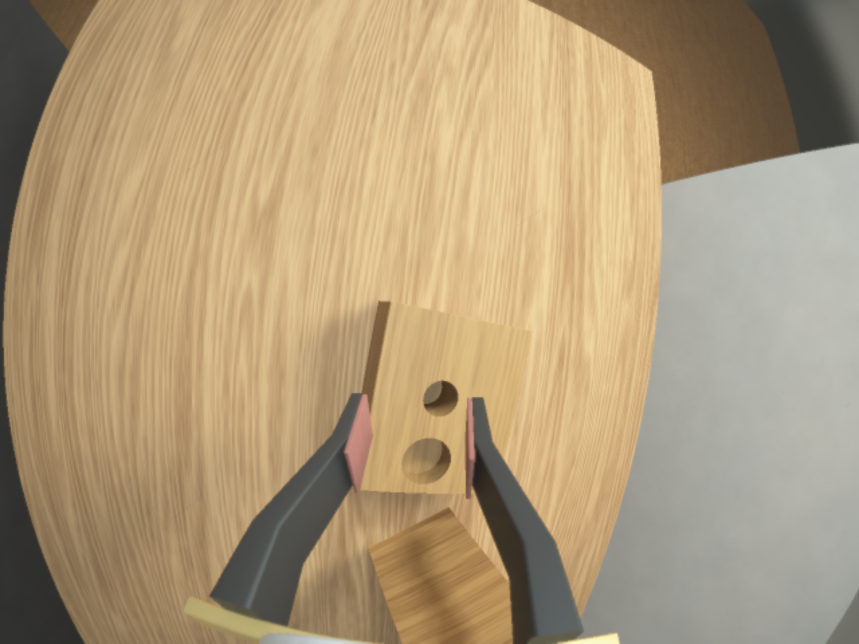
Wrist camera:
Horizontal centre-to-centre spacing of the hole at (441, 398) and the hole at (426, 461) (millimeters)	37
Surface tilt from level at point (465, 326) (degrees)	0
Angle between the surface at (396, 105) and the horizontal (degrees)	0
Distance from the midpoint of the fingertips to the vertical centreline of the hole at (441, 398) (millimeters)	26
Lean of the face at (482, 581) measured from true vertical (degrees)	0
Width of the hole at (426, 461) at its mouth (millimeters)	29
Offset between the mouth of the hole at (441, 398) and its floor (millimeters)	27
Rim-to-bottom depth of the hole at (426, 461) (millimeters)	15
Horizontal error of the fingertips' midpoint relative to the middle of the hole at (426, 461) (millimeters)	45
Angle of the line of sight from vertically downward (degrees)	18
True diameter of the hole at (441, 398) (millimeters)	20
